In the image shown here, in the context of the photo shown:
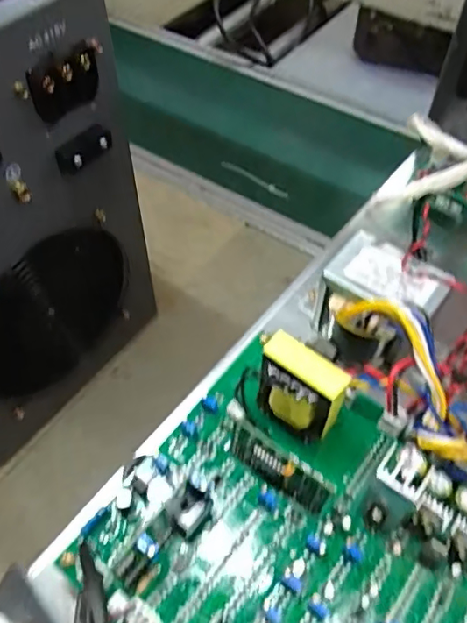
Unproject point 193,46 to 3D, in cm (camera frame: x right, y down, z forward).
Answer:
(-8.2, -53.5, 110.7)

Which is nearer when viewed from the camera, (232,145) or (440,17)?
(440,17)

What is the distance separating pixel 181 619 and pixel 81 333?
403mm

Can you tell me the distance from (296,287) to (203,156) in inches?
24.34

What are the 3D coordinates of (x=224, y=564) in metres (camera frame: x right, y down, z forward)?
(-0.005, 0.127, 0.283)

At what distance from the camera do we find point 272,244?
0.849 m

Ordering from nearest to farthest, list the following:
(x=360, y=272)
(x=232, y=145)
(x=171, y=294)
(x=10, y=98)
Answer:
(x=360, y=272)
(x=10, y=98)
(x=171, y=294)
(x=232, y=145)

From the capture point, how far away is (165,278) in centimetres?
80.5

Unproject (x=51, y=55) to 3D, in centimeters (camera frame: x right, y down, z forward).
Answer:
(-13.6, -19.1, 40.9)

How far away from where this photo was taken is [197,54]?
3.650 ft

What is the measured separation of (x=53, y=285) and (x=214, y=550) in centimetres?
34.7

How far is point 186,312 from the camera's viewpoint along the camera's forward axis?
746 millimetres

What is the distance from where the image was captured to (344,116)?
3.146 feet

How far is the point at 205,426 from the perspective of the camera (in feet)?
1.073

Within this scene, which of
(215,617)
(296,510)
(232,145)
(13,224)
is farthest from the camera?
(232,145)

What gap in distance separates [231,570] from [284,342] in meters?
0.118

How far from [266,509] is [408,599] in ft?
0.258

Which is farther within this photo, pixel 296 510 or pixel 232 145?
pixel 232 145

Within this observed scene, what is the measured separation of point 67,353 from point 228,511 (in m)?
0.379

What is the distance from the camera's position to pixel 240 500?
301 millimetres

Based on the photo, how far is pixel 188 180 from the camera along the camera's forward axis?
0.931 metres

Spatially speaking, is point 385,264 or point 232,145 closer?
point 385,264

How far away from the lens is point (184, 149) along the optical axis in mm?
965
